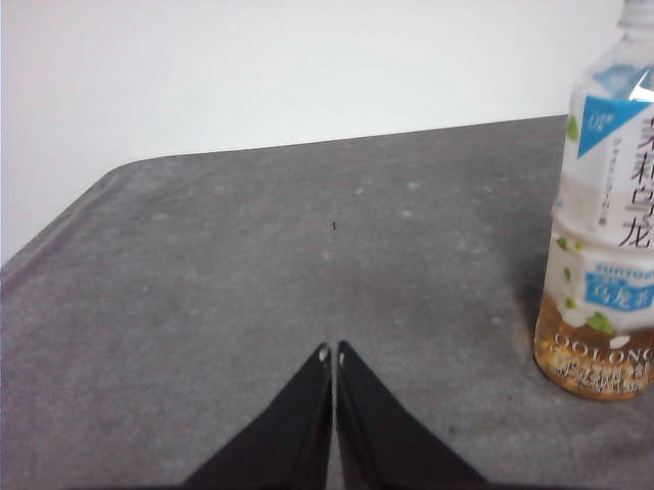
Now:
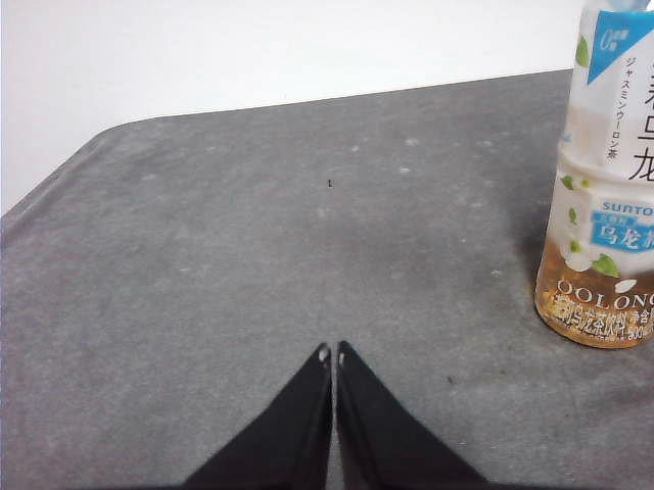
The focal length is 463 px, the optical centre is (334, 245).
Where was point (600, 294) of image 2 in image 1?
[595, 349]
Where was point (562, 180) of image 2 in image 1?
[557, 241]
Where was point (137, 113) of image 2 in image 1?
[148, 152]
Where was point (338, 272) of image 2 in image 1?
[343, 316]
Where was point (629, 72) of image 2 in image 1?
[616, 151]
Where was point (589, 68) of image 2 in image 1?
[579, 144]
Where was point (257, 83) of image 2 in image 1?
[264, 125]
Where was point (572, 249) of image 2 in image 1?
[568, 306]
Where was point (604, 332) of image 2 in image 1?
[600, 385]
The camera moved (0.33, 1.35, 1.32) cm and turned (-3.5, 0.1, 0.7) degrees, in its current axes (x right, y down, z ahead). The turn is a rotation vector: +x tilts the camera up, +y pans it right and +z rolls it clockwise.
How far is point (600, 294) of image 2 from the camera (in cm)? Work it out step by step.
Same point in image 1: (595, 349)
Lens distortion: small
Corrected for the turn = (595, 349) rotated by (3.5, -0.1, -0.7) degrees = (592, 316)
Shift in y = 316 - 294 = 22 px
Pixels from centre = 316 - 245 = 71 px
Depth = (focal length * move down - pixels from centre * move ahead) / shift = (463 * 1.35 - 71 * 1.32) / 22 = (625.05 - 93.72) / 22 = 531.33 / 22 = 24.2 cm
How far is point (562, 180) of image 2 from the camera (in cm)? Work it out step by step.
Same point in image 1: (557, 241)
Lens distortion: small
Corrected for the turn = (557, 241) rotated by (3.5, -0.1, -0.7) degrees = (556, 210)
Shift in y = 210 - 180 = 30 px
Pixels from centre = 210 - 245 = -35 px
Depth = (focal length * move down - pixels from centre * move ahead) / shift = (463 * 1.35 - (-35) * 1.32) / 30 = (625.05 - (-46.2)) / 30 = 671.25 / 30 = 22.4 cm
